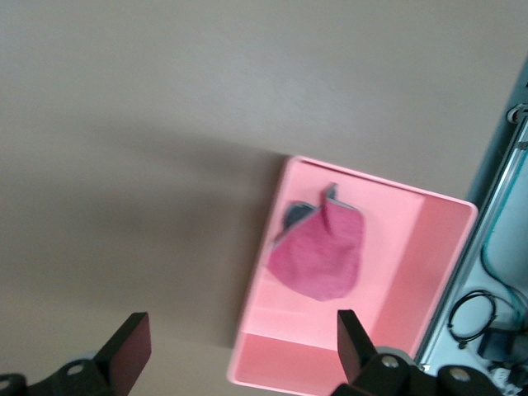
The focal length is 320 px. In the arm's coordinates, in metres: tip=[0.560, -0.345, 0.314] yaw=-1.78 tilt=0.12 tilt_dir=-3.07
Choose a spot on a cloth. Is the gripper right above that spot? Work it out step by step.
Cloth: at (321, 252)
Spot straight below the gripper: (248, 189)
Error right in the image ≈ 0.104 m
Error up in the image ≈ -0.088 m
Image right, in the arm's axes = (cos(yaw), sin(yaw)) = (cos(-1.78), sin(-1.78)) = (-0.208, -0.978)
Image up, in the arm's axes = (-sin(yaw), cos(yaw)) = (0.978, -0.208)
Move = error right · image right + error up · image up = 0.104 · (-0.208, -0.978) + (-0.088) · (0.978, -0.208) = (-0.108, -0.083) m
Target = tip + move = (0.560, -0.345) + (-0.108, -0.083) = (0.452, -0.428) m
Length of the move = √((-0.108)² + (-0.083)²) = 0.136 m
Lined up (within 0.02 m)? 0.136 ≥ 0.02, so no
